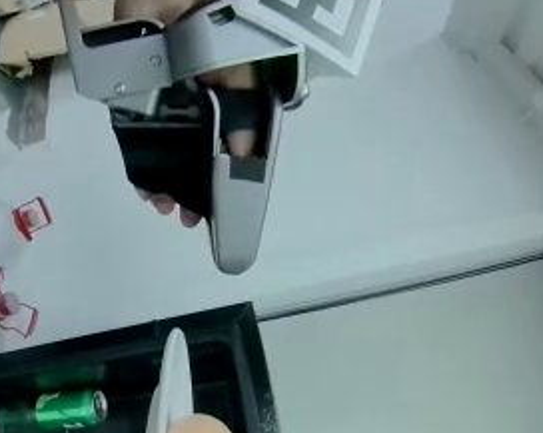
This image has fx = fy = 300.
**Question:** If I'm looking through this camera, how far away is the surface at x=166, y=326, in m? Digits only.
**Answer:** 0.294

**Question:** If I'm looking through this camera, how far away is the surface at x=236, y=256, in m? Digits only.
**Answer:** 0.187

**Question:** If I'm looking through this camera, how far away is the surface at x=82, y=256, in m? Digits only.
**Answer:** 0.850

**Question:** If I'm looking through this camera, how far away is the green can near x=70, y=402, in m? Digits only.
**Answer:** 0.330

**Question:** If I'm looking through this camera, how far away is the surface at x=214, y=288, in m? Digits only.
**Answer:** 0.820

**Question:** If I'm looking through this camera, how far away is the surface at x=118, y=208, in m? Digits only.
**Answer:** 0.963

